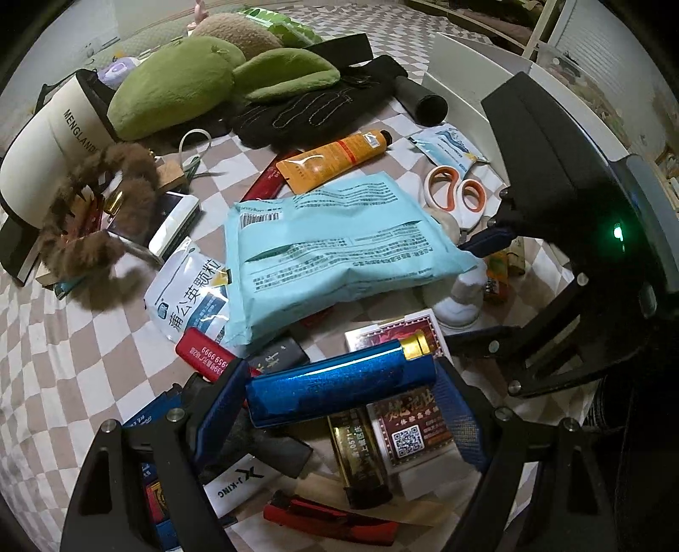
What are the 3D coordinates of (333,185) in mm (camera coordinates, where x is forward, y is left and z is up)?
(170, 3, 73)

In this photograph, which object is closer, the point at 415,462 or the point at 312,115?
the point at 415,462

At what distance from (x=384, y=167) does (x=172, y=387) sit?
9.83 inches

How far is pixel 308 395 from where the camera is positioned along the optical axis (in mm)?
101

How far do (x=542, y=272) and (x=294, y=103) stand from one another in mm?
295

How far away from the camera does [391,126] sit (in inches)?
9.81

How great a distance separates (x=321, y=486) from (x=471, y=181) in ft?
0.893

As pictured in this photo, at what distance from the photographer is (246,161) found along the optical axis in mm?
213

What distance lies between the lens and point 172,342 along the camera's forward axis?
0.499 ft

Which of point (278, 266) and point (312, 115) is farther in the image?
point (312, 115)

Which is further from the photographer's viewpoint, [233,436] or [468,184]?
[468,184]

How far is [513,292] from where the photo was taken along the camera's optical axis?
0.599ft

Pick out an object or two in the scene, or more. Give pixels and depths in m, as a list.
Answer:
- stiff blue box [157, 408]: 0.125 m

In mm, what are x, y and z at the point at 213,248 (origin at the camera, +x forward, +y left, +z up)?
(179, 93, 32)

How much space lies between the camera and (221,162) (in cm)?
21.3

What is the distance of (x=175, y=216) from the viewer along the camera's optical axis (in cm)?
16.8

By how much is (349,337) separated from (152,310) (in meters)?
0.139

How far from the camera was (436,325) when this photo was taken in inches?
6.02
